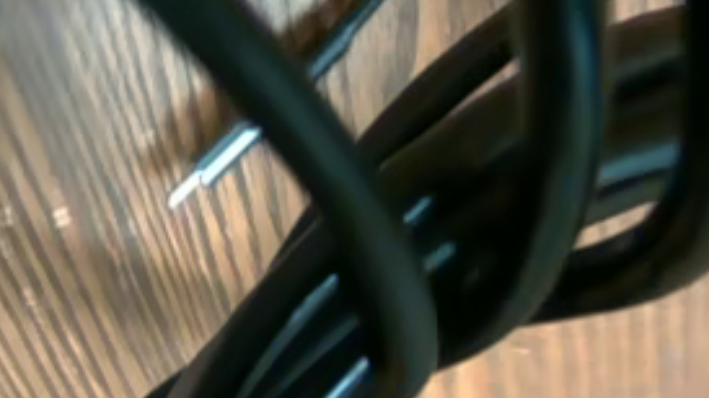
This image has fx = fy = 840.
what depth is point <37, 58> at
Use mm. Return JSON.
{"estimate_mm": 138}
Would point <353, 21> be more than 100 millimetres from the camera in this shot? Return JSON.
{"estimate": true}
camera to point <109, 370> distance pls
Use mm. Return JSON.
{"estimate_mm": 182}
Guess how far point <161, 161> is from the lens. Use mm. Return JSON.
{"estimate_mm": 160}
Estimate the distance between the camera and point <239, 386>. Use mm. Return JSON.
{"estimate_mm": 77}
Checking: how far is point <433, 239> from my camera right now (mm)? Return JSON.
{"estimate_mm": 78}
